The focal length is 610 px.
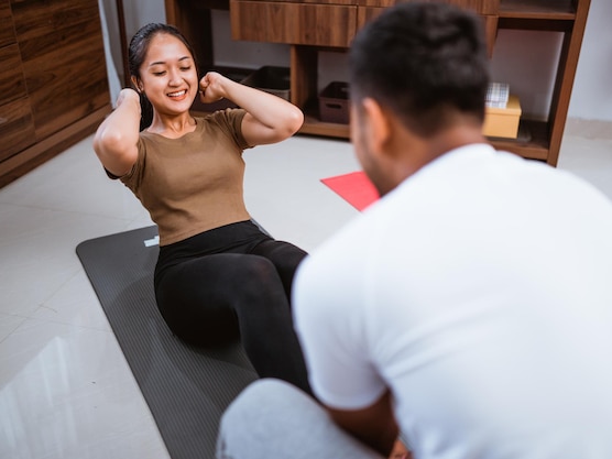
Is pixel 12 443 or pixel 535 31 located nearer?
pixel 12 443

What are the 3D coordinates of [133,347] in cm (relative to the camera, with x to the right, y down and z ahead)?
(-47, 32, 167)

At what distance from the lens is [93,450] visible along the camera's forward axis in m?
1.37

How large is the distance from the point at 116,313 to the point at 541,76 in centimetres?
244

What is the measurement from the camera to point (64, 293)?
1936mm

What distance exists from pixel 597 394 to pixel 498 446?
119 mm

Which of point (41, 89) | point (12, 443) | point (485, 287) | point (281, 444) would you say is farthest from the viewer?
point (41, 89)

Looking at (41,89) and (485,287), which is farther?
(41,89)

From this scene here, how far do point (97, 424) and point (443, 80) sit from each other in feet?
3.85

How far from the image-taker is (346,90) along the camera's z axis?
3306mm

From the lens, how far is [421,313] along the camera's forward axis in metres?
0.62

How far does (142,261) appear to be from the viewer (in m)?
2.07

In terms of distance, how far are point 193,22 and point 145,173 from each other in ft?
6.76

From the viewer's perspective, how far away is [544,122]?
126 inches

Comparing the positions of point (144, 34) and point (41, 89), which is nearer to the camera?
point (144, 34)

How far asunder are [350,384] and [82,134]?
2.82 metres

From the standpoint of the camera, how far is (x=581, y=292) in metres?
0.66

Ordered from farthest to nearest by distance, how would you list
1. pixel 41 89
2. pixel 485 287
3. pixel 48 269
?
1. pixel 41 89
2. pixel 48 269
3. pixel 485 287

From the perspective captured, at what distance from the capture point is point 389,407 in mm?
848

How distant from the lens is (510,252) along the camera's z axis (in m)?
0.64

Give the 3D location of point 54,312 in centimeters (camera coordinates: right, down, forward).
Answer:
(-76, 25, 184)

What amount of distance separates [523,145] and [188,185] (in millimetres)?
1842

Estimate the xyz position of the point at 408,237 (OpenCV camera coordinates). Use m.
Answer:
(0.11, 0.01, 0.64)
